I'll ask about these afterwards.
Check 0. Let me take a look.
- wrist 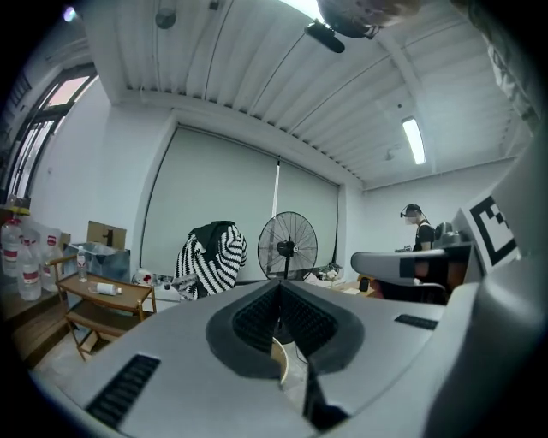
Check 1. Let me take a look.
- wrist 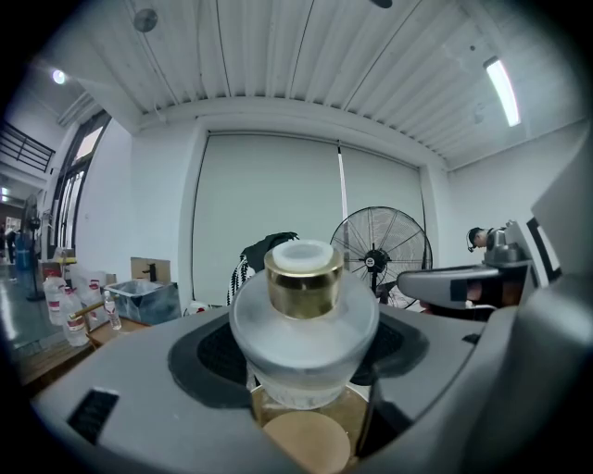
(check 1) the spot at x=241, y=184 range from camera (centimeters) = 141
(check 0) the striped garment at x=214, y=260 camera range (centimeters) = 97
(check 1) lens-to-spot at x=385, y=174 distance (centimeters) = 178
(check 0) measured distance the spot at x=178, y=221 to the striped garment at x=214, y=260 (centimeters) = 84
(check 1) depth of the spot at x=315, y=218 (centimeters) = 153
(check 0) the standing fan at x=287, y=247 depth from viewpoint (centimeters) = 128
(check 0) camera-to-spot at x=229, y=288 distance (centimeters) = 95
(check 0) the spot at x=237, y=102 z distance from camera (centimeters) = 140
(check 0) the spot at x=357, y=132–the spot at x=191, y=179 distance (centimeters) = 258
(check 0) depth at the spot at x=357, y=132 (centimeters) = 165
